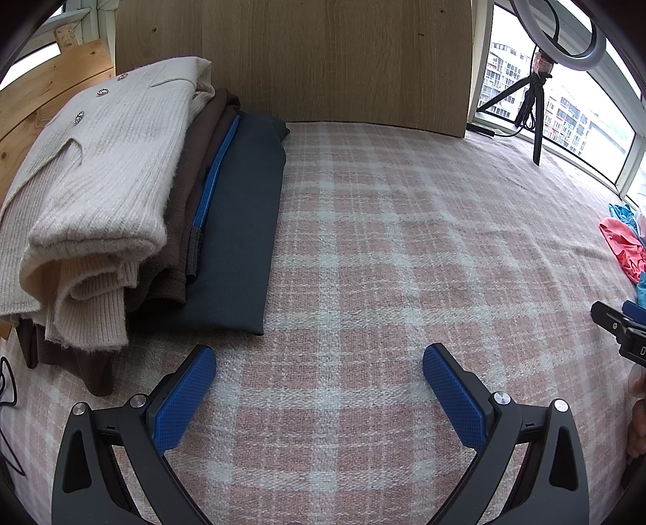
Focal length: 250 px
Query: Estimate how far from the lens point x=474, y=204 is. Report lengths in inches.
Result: 7.3 inches
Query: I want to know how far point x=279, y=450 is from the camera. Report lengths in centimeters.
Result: 8.5 centimeters
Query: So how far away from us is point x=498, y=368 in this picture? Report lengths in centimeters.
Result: 10.0 centimeters
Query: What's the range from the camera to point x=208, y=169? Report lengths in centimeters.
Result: 15.0 centimeters
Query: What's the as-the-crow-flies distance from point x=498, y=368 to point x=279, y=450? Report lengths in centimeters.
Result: 11.6 centimeters
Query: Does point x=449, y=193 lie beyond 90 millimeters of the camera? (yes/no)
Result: Yes
